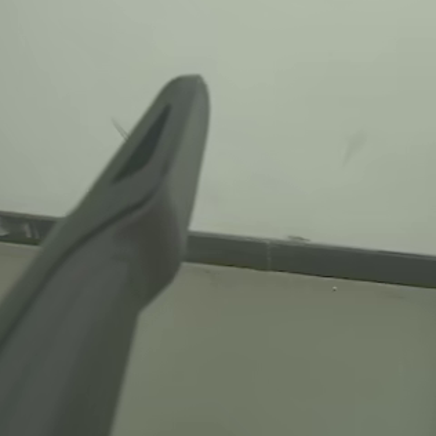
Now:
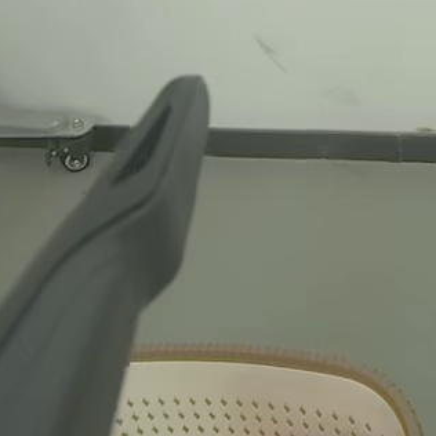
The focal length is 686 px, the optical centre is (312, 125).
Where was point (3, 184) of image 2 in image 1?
out of view
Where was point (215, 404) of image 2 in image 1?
out of view
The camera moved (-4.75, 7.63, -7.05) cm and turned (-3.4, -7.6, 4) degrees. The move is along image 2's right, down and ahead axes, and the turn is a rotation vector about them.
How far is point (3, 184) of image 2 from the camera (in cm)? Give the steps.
In image 1: out of view, so can't triangulate
Estimated depth ≈ 99.7 cm
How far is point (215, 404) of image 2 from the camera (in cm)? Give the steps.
In image 1: out of view, so can't triangulate
Estimated depth ≈ 55.4 cm
